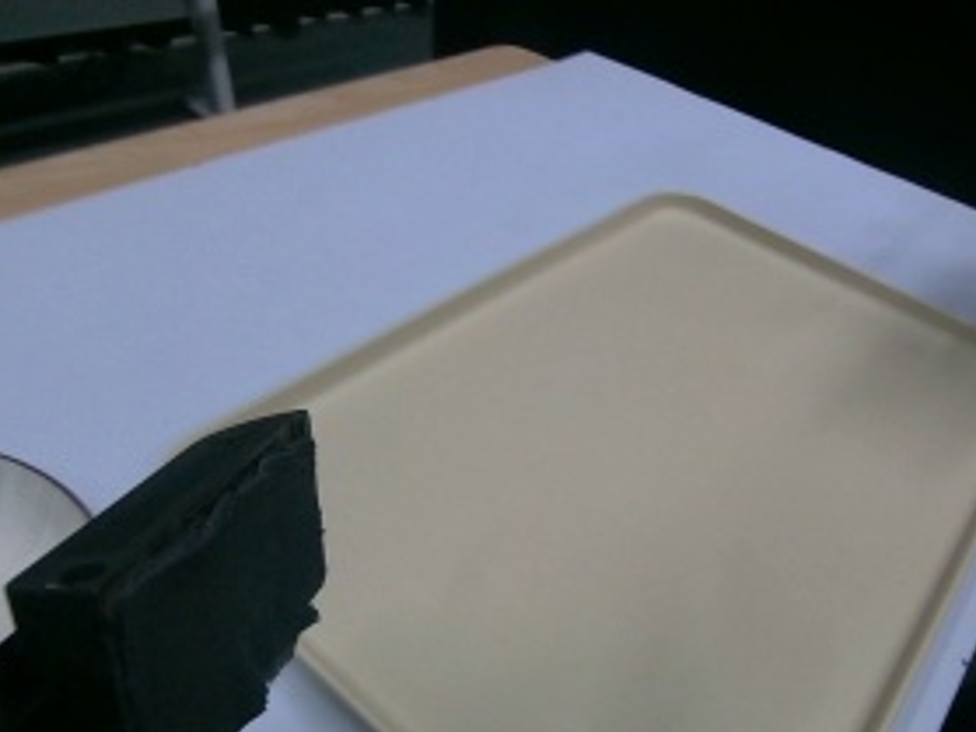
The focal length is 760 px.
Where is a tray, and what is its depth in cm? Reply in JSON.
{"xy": [666, 453], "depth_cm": 34.1}
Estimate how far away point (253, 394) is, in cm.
33.4
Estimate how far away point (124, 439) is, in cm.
30.5
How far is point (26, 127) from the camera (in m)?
1.67
